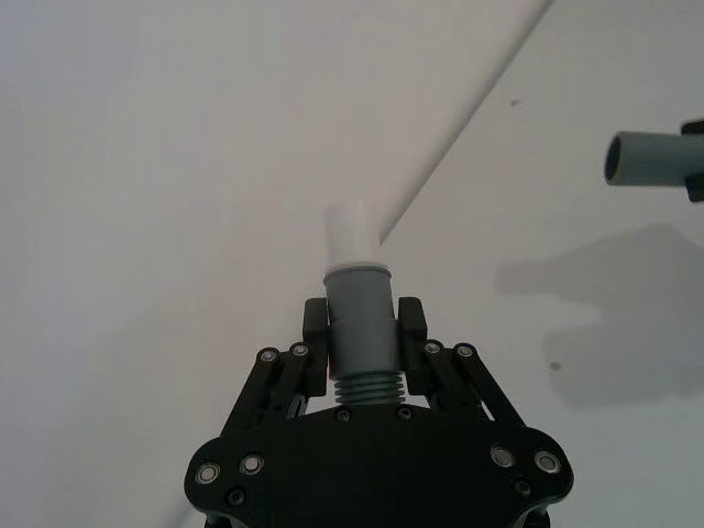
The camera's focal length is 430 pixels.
what is distance of the point at column 671, row 113 to the camera
(in cm) Tell me briefly.
Answer: Maybe 38.0cm.
Is the point at column 24, row 334 nearer the camera than the point at column 351, row 443 is? Write 1 for yes and 0 for no.
Answer: 0
How far off is the point at column 44, row 447 from whoever took this picture, in cm? Tell me briefly.
Answer: 31.2cm or so.
Distance of the point at column 649, row 326 from the lens, in cm? Tell me briefly.
Answer: Its depth is about 28.6cm.
What's the z-distance of the point at column 405, row 283 from the camera, in cm? Tell me briefly.
Answer: 36.4cm or so.
Compute the depth of the point at column 532, row 391 in camera coordinates. (in cm) Tell me briefly.
Answer: Maybe 28.5cm.
